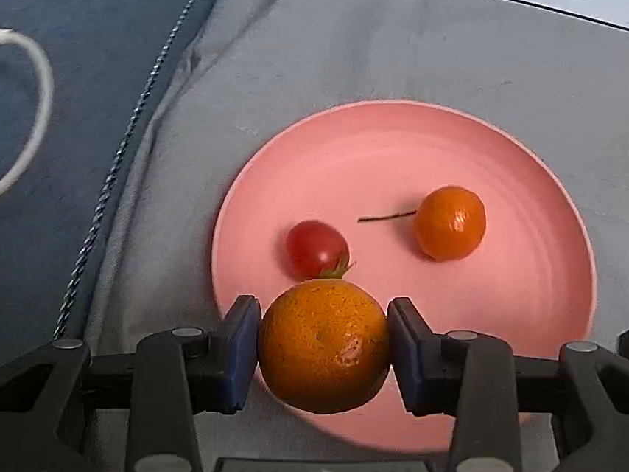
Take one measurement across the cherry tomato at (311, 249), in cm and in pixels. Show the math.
True size: about 3.2 cm
Endpoints: (283, 253), (347, 245)
Size in the image = sqrt((347 - 283)^2 + (253 - 245)^2) = 64 px
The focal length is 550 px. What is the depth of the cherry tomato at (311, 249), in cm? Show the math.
Distance from the camera = focal length * true size / size in the image = 550 * 3.2 / 64 = 27.5 cm
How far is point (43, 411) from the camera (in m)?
0.068
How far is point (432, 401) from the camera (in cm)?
9.8
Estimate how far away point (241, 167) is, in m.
0.301
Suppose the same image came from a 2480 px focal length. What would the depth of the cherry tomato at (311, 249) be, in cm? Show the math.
Distance from the camera = focal length * true size / size in the image = 2480 * 3.2 / 64 = 124.0 cm
